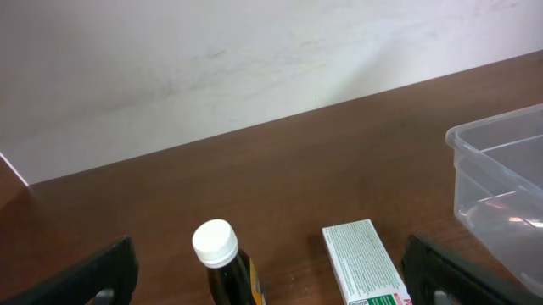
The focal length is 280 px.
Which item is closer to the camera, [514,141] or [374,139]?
[514,141]

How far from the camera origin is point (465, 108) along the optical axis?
0.49 metres

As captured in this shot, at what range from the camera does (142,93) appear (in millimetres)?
590

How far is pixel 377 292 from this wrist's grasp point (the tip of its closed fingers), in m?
0.17

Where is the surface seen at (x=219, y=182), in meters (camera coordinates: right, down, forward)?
(-0.091, 0.050, 0.471)

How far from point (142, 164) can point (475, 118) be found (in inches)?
25.56

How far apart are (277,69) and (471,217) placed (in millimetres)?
446

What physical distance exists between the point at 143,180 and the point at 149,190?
0.05 m

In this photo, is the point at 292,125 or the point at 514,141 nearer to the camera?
the point at 514,141

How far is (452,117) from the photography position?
1.556 ft

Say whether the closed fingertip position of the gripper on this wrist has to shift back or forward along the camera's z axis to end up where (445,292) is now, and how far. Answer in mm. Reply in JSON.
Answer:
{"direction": "back", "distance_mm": 21}

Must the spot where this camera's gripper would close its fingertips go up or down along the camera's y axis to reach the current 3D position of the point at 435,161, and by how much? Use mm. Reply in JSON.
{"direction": "up", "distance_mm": 23}

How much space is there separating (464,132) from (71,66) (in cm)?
67.6

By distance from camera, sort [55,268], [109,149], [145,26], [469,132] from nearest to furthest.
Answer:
[469,132]
[55,268]
[145,26]
[109,149]

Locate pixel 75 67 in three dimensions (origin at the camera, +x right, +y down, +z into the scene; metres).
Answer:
(-0.399, -0.176, 0.554)

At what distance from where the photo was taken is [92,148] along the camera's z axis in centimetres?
63.8

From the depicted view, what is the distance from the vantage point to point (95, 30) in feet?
1.73

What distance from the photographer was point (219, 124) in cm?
64.1

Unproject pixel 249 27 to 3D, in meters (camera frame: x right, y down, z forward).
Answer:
(-0.045, -0.253, 0.550)

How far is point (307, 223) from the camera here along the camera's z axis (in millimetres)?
343

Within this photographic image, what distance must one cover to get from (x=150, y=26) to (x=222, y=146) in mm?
272

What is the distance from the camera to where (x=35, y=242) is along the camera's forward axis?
17.64 inches

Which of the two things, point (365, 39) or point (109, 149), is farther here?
point (109, 149)

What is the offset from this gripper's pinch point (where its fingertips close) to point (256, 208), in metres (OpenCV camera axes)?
(-0.021, 0.044, 0.293)

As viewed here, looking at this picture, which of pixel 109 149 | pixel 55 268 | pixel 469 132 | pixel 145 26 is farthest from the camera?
pixel 109 149

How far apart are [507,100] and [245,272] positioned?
0.54 m

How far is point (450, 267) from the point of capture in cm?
7.1
